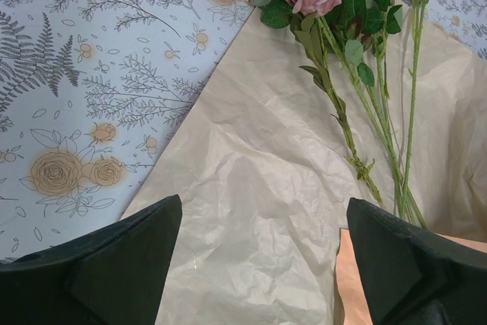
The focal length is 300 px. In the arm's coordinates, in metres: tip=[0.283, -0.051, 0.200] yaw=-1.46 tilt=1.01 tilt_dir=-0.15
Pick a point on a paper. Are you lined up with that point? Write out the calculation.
Paper: pixel (253, 165)
Spot straight below the gripper: (200, 198)
Offset right in the image ≈ 0.058 m
Offset up in the image ≈ 0.037 m
Image right, in the arm's axes = (cos(yaw), sin(yaw)) = (cos(-1.46), sin(-1.46)) = (0.111, -0.994)
Image up, in the arm's axes = (-sin(yaw), cos(yaw)) = (0.994, 0.111)
Move = offset right × image right + offset up × image up = 0.058 × (0.111, -0.994) + 0.037 × (0.994, 0.111) = (0.043, -0.054) m
Target = tip + move = (0.283, -0.051) + (0.043, -0.054) = (0.326, -0.105) m
Length of the move = √(0.043² + (-0.054)²) = 0.069 m
Lined up (within 0.02 m)? 0.069 ≥ 0.02, so no
